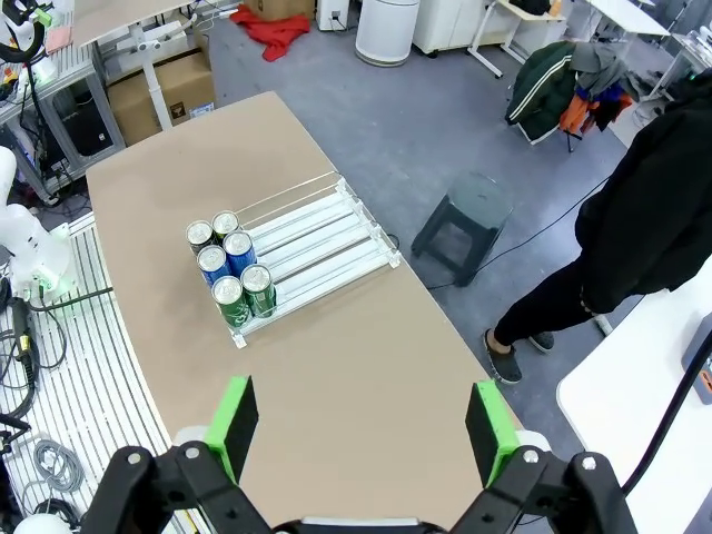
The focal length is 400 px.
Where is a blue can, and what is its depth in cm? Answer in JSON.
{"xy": [238, 247], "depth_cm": 68.2}
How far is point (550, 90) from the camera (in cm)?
192.6
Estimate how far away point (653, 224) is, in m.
0.66
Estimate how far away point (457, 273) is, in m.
1.82
